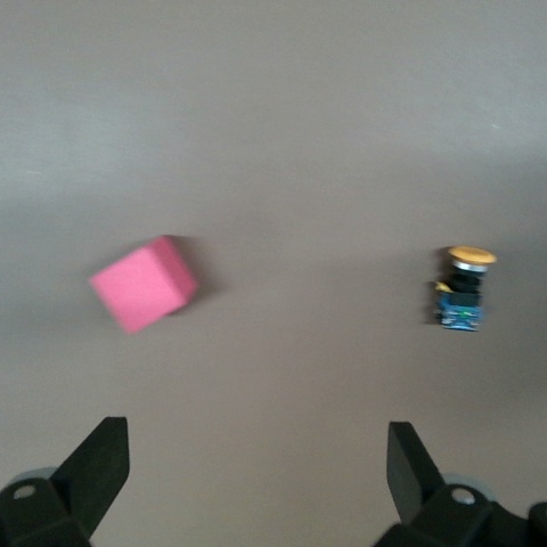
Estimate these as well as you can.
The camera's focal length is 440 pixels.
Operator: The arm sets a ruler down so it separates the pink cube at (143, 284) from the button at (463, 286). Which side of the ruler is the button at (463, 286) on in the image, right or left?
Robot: right
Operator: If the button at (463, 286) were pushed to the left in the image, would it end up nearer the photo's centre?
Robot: yes
